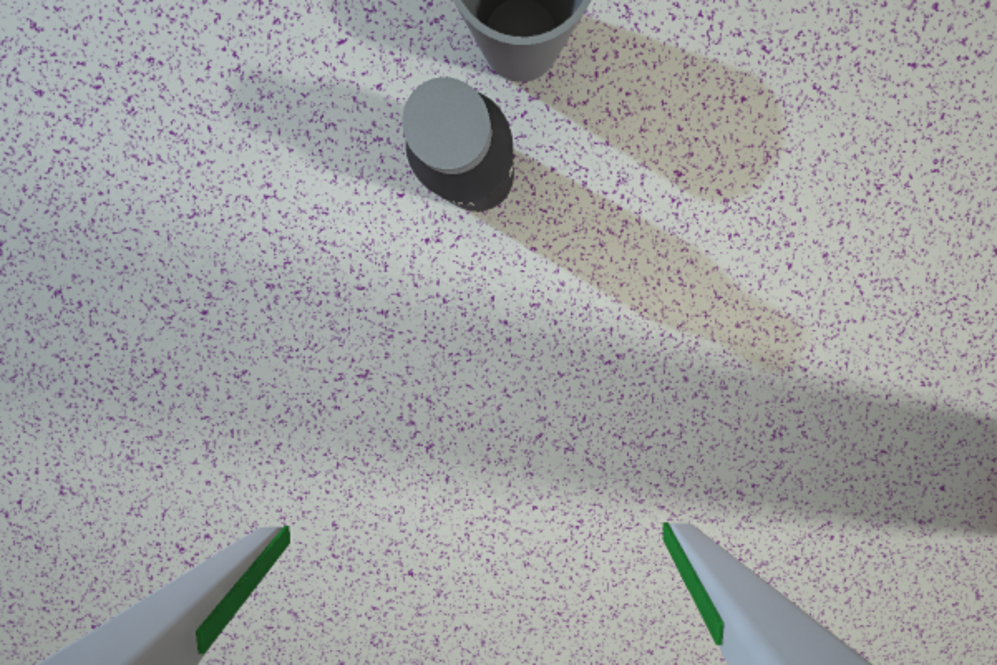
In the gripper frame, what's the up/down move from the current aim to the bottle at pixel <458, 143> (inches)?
up: 4.4
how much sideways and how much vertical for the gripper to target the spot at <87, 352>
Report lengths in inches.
left: 10.1, then up: 0.5
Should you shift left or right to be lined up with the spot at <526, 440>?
right
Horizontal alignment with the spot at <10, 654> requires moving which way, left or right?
left
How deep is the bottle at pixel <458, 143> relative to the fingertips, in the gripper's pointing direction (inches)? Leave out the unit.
2.2
